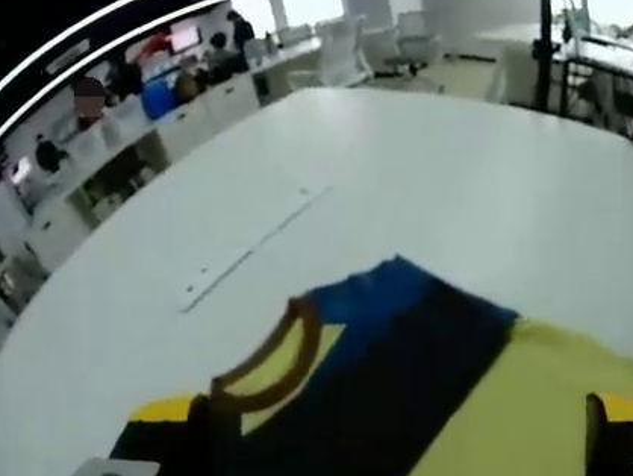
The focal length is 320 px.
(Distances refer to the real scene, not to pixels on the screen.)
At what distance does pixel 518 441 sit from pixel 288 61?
304.9cm

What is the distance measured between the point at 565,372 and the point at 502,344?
0.06m

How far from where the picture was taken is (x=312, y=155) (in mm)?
613

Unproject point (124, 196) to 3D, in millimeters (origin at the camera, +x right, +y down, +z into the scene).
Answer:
(-1860, -415, 2660)

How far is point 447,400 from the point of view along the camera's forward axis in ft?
0.69

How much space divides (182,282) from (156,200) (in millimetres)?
380

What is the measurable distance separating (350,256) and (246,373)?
0.17m

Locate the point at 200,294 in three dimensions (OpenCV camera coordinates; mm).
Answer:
(-157, 71, 406)

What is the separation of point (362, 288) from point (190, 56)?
17.566ft

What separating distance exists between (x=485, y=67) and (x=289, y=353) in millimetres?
4647

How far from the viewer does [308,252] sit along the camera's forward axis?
401mm

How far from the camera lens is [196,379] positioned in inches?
12.09

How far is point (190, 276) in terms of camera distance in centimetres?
44.4

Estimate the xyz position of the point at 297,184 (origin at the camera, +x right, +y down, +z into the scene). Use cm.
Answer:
(-3.4, -9.0, 54.1)

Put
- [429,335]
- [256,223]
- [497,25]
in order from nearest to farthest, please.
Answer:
[429,335] < [256,223] < [497,25]

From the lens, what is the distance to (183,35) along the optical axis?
3944 millimetres

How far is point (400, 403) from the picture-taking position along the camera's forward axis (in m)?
0.22

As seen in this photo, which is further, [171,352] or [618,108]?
[618,108]

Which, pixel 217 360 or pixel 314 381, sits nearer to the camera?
pixel 314 381

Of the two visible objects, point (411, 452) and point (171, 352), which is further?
point (171, 352)

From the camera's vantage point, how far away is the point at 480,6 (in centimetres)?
319.0

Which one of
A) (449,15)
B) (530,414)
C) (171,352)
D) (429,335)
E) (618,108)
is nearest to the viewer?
(530,414)

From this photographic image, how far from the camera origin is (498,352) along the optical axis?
22.5cm
